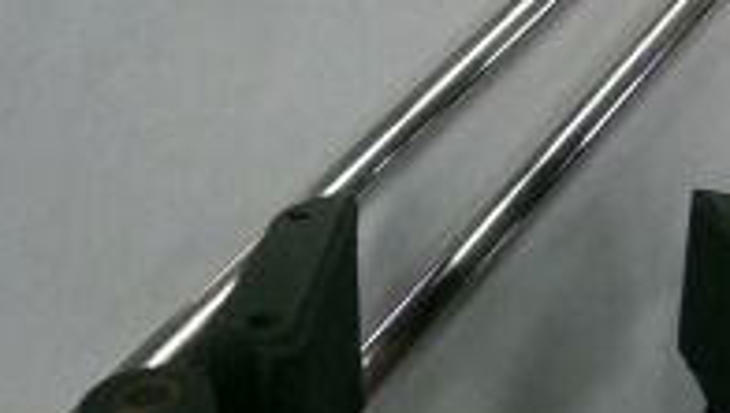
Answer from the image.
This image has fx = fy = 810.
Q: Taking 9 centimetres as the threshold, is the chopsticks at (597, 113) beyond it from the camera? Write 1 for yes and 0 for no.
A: 1
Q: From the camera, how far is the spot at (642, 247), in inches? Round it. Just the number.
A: 5
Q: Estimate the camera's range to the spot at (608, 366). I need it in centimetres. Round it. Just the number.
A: 12
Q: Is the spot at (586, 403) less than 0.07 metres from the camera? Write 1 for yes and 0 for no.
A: 0
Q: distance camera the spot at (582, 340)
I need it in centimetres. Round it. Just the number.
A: 12
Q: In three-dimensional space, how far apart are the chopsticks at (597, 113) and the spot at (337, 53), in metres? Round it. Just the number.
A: 0.04
